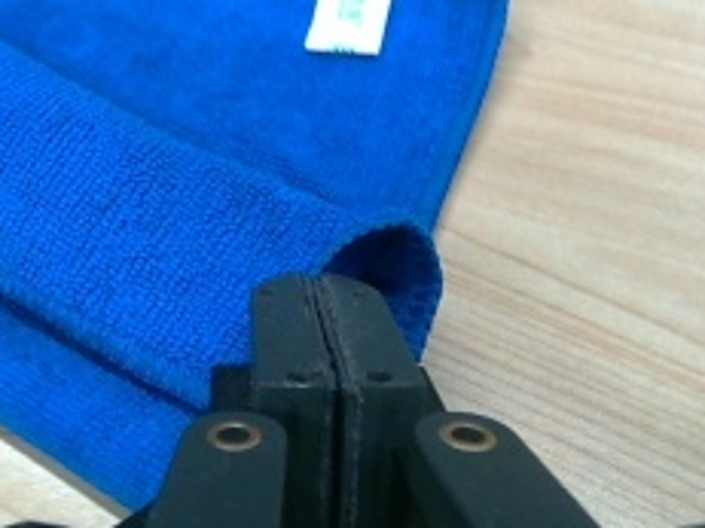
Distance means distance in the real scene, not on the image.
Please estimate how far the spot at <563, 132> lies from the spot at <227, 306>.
0.100 m.
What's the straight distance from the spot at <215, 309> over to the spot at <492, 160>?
0.084 m.
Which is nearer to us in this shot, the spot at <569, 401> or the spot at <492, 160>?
The spot at <569, 401>.
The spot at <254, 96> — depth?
0.177 m.
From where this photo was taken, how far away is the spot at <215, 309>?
0.120 m.
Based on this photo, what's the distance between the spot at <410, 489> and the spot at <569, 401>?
0.075 m.
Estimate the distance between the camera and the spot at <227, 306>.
0.121 m.
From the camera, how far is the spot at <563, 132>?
0.175 m.
